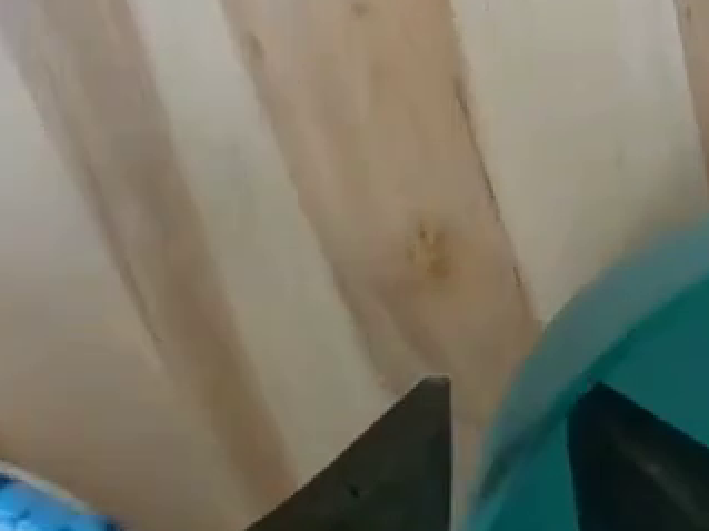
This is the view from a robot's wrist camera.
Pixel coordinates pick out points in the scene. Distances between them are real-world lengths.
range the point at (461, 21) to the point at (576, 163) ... 4.0 centimetres
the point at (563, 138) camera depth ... 15.7 centimetres
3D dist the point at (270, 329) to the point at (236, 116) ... 5.0 centimetres
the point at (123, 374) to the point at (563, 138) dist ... 11.8 centimetres
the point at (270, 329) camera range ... 17.6 centimetres
